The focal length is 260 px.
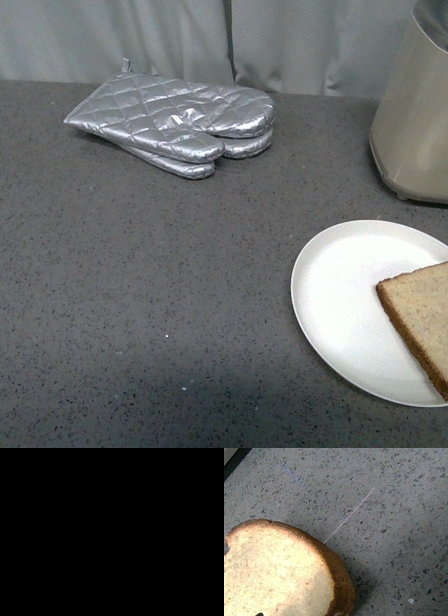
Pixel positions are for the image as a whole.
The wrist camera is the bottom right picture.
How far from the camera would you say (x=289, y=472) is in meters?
0.202

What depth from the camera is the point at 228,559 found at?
6.05 inches

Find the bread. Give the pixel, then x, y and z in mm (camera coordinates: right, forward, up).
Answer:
(268, 598), at (-35, 129, -35)

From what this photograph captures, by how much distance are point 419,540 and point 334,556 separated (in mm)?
49

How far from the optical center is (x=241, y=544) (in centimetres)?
15.1

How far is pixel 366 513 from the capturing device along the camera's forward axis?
158mm

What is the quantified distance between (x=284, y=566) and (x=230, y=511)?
118 mm

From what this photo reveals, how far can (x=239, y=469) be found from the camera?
0.232 m

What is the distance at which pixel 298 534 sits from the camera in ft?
0.416

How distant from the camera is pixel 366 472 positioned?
0.551 ft

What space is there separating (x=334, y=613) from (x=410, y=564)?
0.054 meters

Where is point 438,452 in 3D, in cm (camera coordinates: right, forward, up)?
(5.8, 14.8, 4.5)

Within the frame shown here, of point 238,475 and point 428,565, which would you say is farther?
point 238,475

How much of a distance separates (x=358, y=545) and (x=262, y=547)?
0.055m

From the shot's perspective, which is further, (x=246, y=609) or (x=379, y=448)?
(x=379, y=448)

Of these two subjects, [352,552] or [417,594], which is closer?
[417,594]

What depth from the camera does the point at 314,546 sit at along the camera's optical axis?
0.388 ft

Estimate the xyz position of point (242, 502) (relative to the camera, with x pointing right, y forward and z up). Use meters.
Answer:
(-0.077, 0.217, 0.024)
